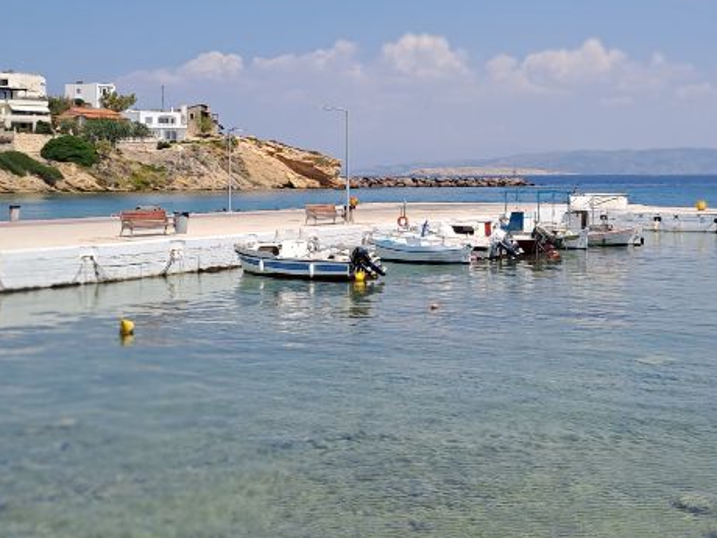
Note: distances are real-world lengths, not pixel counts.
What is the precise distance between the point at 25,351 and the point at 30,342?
133 cm

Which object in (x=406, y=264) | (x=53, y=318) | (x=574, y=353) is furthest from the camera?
(x=406, y=264)

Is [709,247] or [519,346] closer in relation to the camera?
[519,346]

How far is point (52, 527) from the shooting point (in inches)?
477

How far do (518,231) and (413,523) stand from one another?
4128 cm

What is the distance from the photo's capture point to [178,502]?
13.0 meters

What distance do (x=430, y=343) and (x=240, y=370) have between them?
6.05 m

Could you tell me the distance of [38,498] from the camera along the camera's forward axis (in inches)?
518

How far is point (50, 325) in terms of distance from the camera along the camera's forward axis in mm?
27697

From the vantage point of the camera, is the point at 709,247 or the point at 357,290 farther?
the point at 709,247

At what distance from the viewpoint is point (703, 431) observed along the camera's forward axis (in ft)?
52.6

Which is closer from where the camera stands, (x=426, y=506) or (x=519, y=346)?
(x=426, y=506)

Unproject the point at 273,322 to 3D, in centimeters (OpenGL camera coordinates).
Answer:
(-267, -168, -2940)

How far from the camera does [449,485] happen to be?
13.6 meters

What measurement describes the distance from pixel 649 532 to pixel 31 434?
34.6 ft

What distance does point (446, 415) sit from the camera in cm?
1763

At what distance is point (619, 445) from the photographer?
15397 millimetres

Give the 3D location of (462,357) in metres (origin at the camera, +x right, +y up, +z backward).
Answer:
(2.74, -2.31, -23.47)

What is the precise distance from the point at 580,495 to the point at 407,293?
2389 centimetres

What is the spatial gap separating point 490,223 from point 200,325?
25361mm

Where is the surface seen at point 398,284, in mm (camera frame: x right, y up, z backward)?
(1817, -674, -39813)

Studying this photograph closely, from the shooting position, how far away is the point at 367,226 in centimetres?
5204

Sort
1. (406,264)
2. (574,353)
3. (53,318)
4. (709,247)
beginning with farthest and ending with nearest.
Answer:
1. (709,247)
2. (406,264)
3. (53,318)
4. (574,353)
